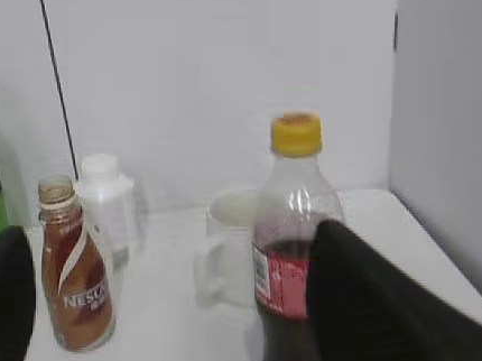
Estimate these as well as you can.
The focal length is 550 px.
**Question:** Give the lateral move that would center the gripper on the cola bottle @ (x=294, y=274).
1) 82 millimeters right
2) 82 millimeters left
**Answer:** 1

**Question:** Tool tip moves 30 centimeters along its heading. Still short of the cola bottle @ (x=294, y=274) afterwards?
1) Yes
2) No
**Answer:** 2

